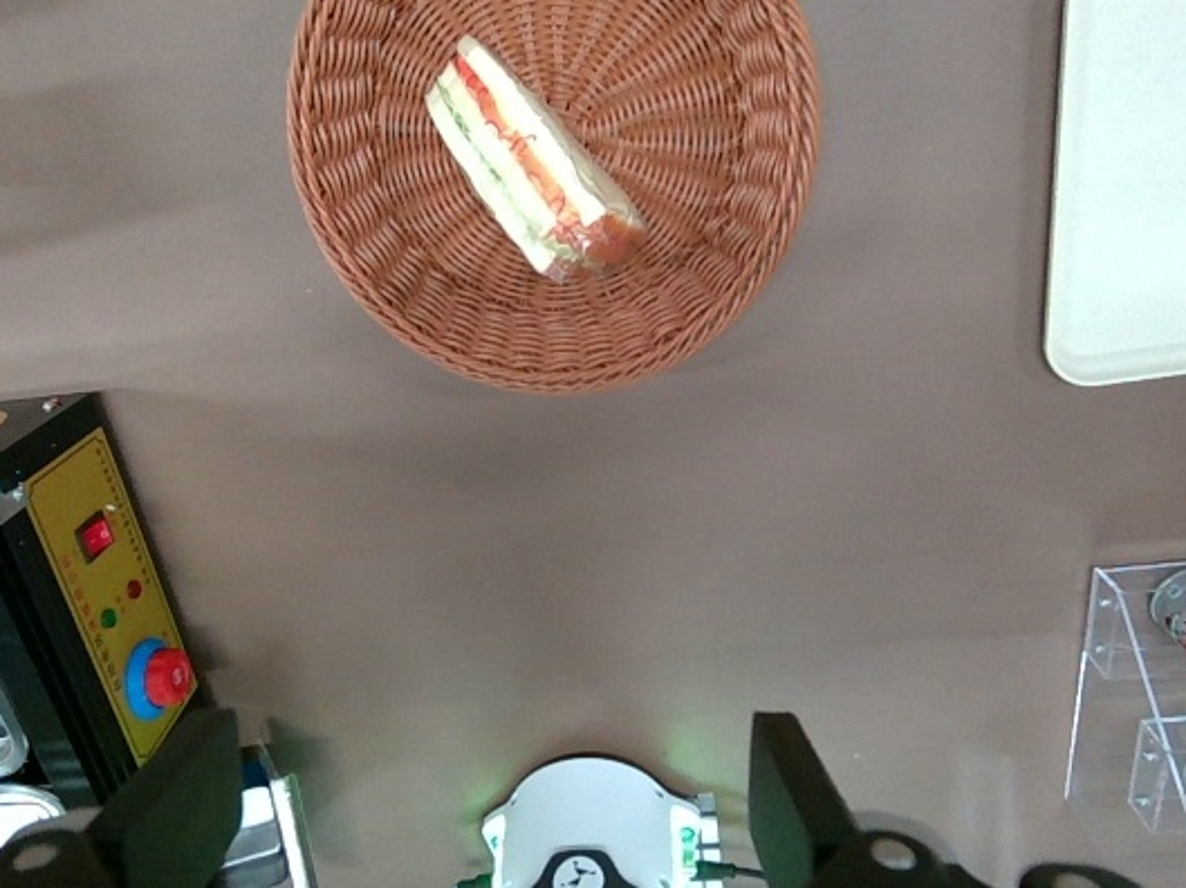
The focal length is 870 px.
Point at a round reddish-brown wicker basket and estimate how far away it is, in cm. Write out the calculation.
Position in the image: (384, 276)
Endpoints: (290, 144), (819, 144)
Size in the image = 819 − 290 = 529 px
True size ≈ 29.2 cm
Depth = focal length × true size / size in the image = 870 × 29.2 / 529 = 48.0 cm
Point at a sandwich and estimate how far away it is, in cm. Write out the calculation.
Position in the image: (530, 162)
Endpoints: (480, 200), (564, 128)
Size in the image = √((564 − 480)² + (200 − 128)²) = 111 px
True size ≈ 5.6 cm
Depth = focal length × true size / size in the image = 870 × 5.6 / 111 = 43.9 cm
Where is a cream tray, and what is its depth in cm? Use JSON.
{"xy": [1175, 144], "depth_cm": 51.0}
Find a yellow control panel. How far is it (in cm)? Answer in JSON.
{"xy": [99, 570], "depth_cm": 59.9}
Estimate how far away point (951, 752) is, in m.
0.710
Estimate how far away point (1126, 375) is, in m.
0.565
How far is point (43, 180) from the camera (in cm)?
55.6
